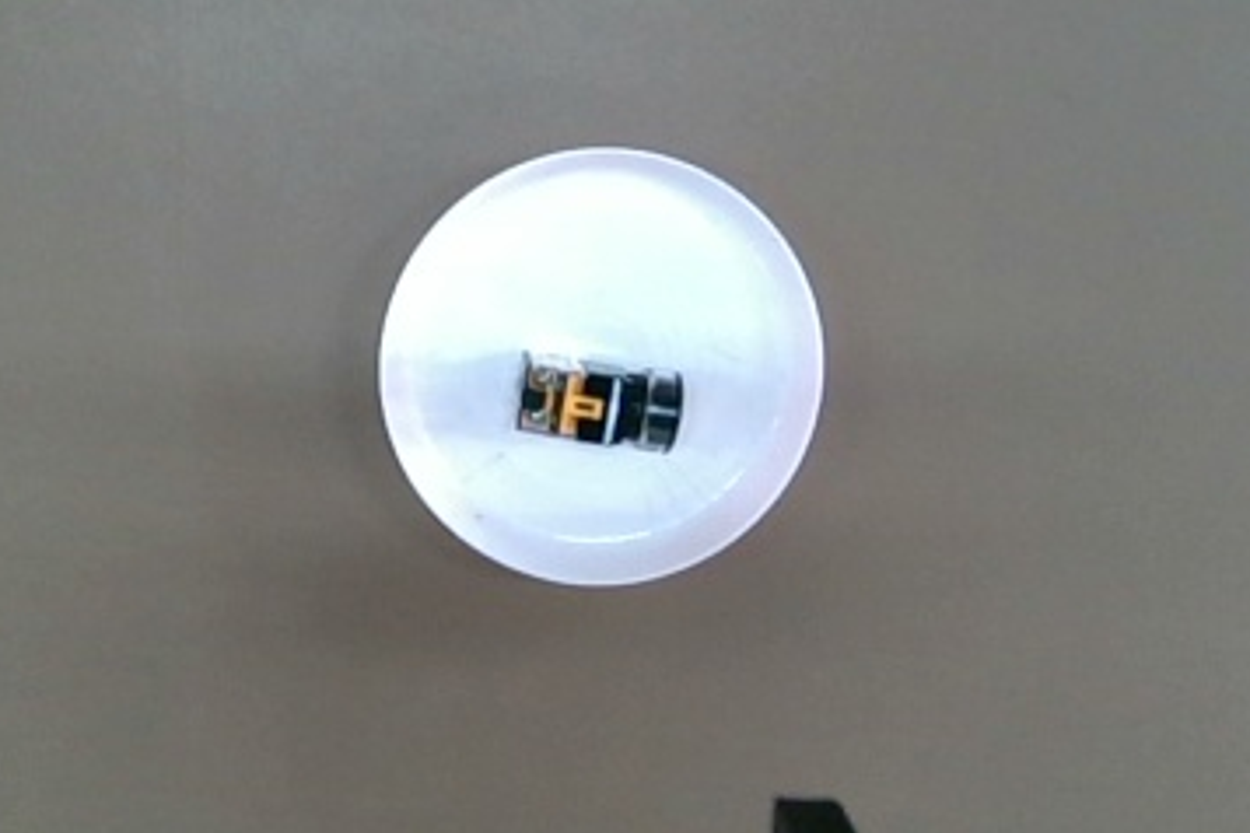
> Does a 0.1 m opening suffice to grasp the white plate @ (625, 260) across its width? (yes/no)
no
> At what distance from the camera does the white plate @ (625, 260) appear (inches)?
22.7 in
